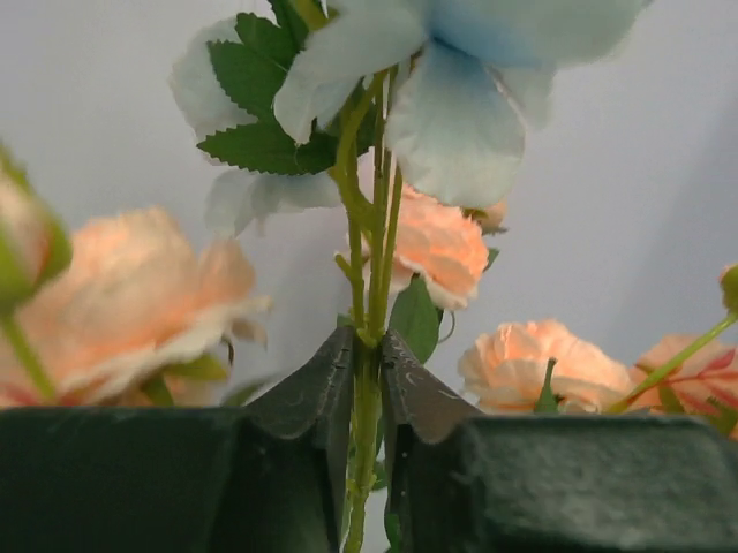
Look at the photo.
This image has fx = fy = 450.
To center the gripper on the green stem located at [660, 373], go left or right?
Right
